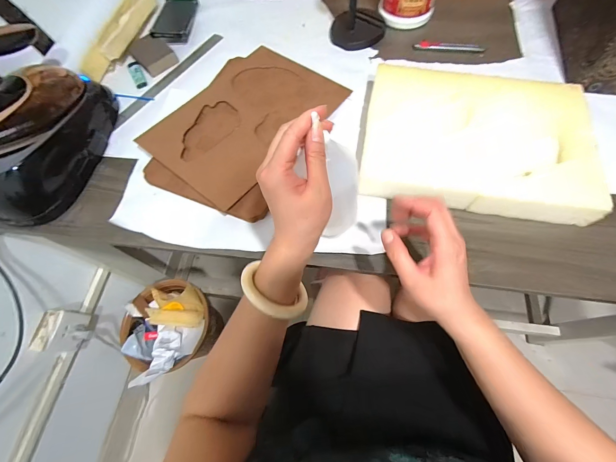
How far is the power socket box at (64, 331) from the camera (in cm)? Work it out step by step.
Edge pixels: (35, 331), (91, 331)
Actual size ≈ 13.0 cm
Apparent size = 91 − 35 = 56 px
Focal length ≈ 290 px
Depth = focal length × actual size / apparent size = 290 × 13.0 / 56 = 67.3 cm
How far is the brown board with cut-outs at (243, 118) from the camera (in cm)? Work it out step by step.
Edge pixels: (179, 177), (300, 64)
Actual size ≈ 30.9 cm
Apparent size = √((300 − 179)² + (177 − 64)²) = 166 px
Depth = focal length × actual size / apparent size = 290 × 30.9 / 166 = 54.0 cm
